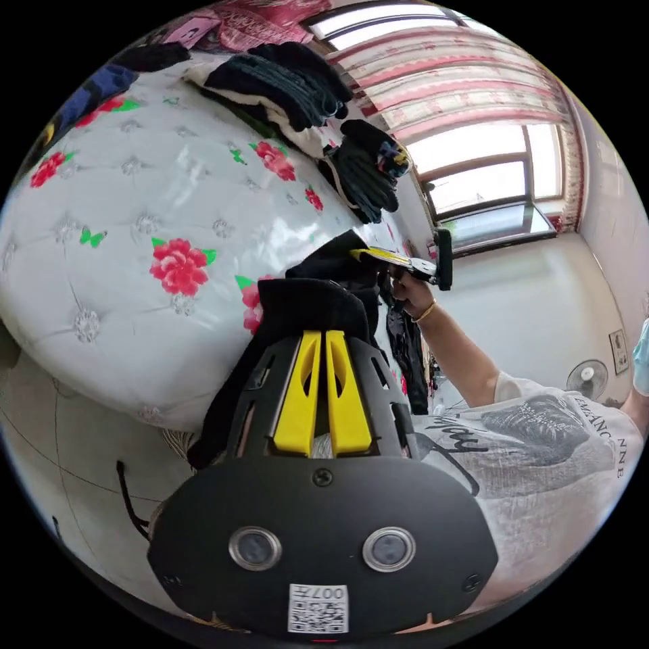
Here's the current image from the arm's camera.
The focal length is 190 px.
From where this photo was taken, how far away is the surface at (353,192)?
around 637 mm

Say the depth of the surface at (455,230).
around 1808 mm

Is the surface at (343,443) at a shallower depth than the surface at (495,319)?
yes

